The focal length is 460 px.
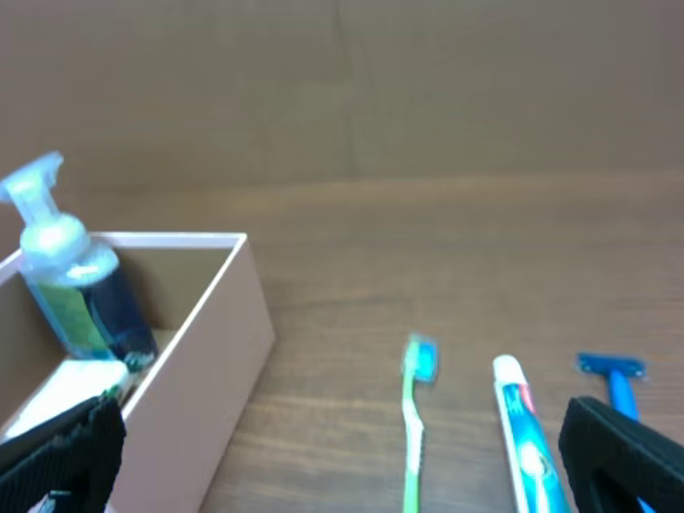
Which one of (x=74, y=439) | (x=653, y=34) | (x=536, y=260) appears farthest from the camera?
(x=653, y=34)

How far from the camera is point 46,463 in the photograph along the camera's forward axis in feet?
0.236

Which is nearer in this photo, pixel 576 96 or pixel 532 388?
pixel 532 388

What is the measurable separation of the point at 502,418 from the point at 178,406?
0.202 m

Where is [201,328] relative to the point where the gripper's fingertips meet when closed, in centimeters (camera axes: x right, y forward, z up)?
(-8.1, 17.6, -0.8)

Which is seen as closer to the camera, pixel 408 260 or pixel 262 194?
pixel 408 260

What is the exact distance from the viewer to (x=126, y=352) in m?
0.359

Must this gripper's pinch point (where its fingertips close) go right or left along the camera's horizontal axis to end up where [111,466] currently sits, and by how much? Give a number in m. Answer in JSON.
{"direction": "left", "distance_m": 0.045}

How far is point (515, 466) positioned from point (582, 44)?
0.462 meters

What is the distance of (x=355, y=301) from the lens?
0.419 metres

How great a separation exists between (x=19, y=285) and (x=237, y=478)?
0.743 feet

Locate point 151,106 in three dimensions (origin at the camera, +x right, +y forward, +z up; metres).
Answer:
(-0.259, 0.622, 0.205)

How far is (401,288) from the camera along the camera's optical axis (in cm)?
42.8

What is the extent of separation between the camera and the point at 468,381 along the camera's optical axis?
0.332 meters

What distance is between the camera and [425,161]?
611 millimetres

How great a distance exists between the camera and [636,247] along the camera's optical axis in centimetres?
43.8

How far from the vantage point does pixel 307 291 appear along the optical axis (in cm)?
44.0

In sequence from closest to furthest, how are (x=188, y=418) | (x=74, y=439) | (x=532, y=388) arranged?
(x=74, y=439) → (x=188, y=418) → (x=532, y=388)

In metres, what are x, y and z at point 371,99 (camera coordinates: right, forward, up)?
(0.036, 0.575, 0.196)

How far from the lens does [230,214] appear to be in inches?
23.48

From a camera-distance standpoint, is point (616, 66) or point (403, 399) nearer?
point (403, 399)

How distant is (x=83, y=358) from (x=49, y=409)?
0.058 metres

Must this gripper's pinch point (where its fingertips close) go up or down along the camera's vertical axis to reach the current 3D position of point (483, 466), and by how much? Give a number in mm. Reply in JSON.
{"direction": "down", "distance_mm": 91}

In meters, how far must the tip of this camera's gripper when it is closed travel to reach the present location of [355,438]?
0.225

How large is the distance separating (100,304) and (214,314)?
0.107m

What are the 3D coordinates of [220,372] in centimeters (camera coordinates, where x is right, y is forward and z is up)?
(-7.7, 29.3, -7.4)

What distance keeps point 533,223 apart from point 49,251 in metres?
0.446
